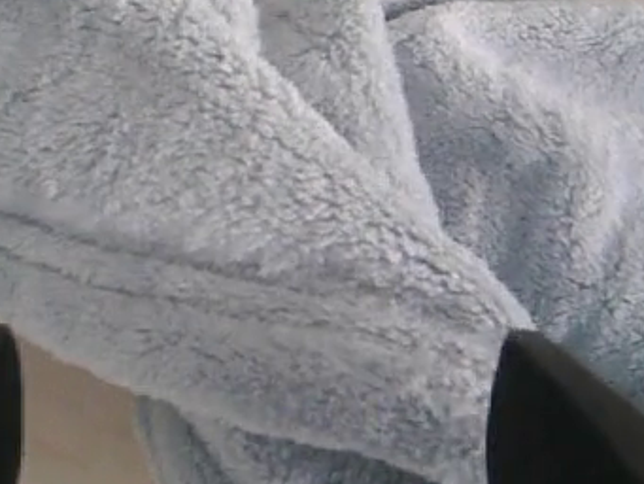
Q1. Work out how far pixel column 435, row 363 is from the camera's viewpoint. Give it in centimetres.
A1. 16.3 cm.

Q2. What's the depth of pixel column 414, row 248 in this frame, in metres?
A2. 0.164 m.

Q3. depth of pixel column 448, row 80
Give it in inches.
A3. 7.9 in.

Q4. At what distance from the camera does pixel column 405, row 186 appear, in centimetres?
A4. 17.5 cm.

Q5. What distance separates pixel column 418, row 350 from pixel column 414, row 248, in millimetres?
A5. 17 mm.

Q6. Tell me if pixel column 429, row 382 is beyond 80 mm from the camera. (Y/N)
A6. Y.

